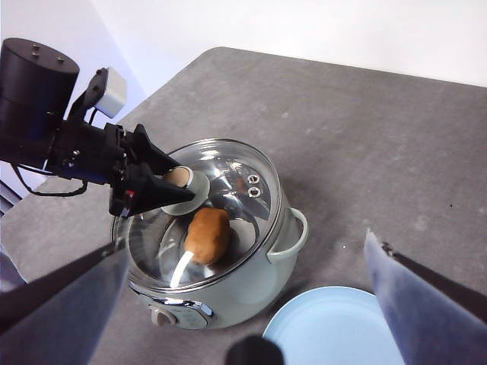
The steamer: lateral and vertical shift needed to align the TCP in centimeters?
=> left by 2.5 centimeters, then down by 21.2 centimeters
Under 16 centimeters from my fingertips to the brown potato? (yes/no)
=> no
how far ahead along the gripper direction is the steamer
[centimeters]
=> around 22.0 centimeters
